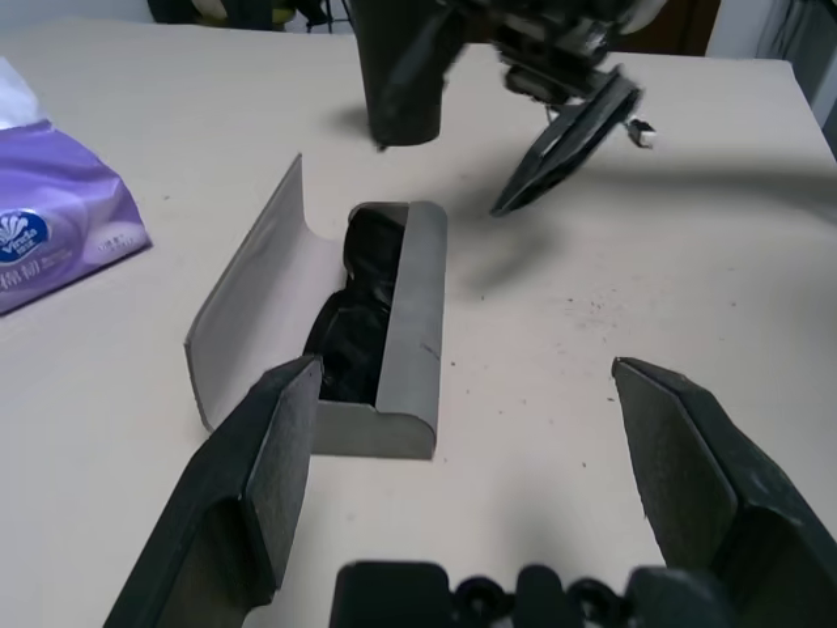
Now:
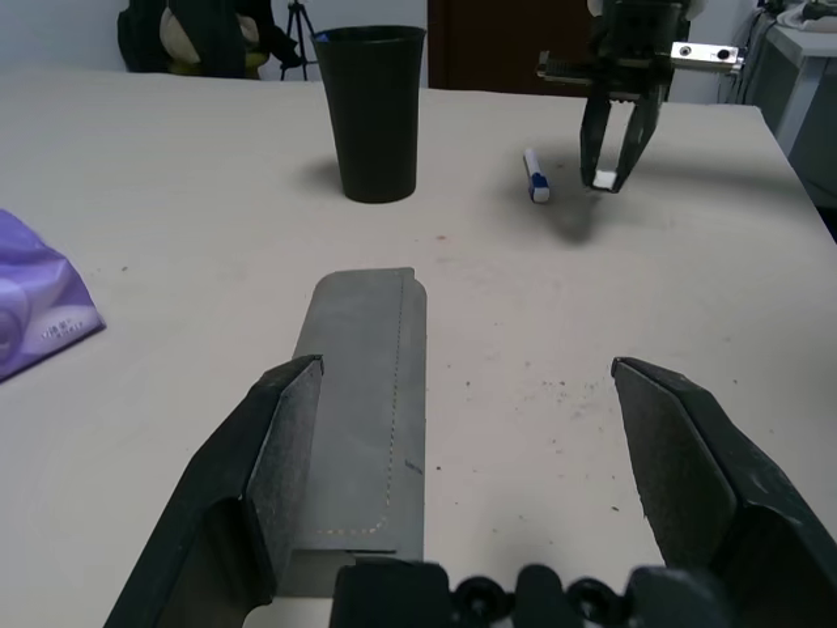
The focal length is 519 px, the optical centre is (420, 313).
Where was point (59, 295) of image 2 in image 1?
[113, 210]
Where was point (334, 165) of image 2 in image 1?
[362, 110]
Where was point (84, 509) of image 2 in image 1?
[142, 387]
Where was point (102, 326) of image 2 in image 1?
[150, 244]
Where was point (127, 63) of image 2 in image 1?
[155, 17]
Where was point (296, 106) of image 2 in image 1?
[325, 56]
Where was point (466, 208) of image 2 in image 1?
[488, 152]
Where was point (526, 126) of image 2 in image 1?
hidden
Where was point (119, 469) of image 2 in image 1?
[171, 358]
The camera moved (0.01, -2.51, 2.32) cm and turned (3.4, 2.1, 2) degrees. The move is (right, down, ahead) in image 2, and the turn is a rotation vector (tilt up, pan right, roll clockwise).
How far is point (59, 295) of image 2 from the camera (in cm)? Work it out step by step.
In image 1: (113, 210)
Lens distortion: small
With the camera's turn undone = (113, 210) rotated by (-3.4, -2.1, -2) degrees = (87, 251)
Parallax in y = 251 − 295 = -44 px
Pixels from centre = 251 − 313 = -62 px
Depth = (focal length × move down − pixels from centre × move ahead) / parallax = (519 × (-2.51) − (-62) × 2.32) / (-44) = (-1302.69 − (-143.84)) / (-44) = -1158.85 / (-44) = 26.3 cm
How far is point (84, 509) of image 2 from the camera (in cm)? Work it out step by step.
In image 1: (142, 387)
Lens distortion: small
With the camera's turn undone = (142, 387) rotated by (-3.4, -2.1, -2) degrees = (117, 431)
Parallax in y = 431 − 509 = -78 px
Pixels from centre = 431 − 313 = 118 px
Depth = (focal length × move down − pixels from centre × move ahead) / parallax = (519 × (-2.51) − 118 × 2.32) / (-78) = (-1302.69 − 273.76) / (-78) = -1576.45 / (-78) = 20.2 cm
